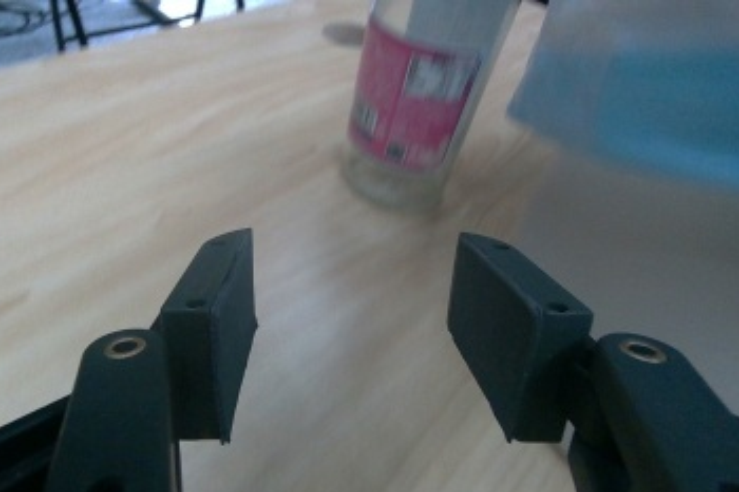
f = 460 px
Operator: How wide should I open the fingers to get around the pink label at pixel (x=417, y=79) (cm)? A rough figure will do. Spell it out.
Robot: Five centimetres
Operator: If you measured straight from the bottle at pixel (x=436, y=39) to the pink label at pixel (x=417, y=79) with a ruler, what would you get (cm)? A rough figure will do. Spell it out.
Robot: Two centimetres
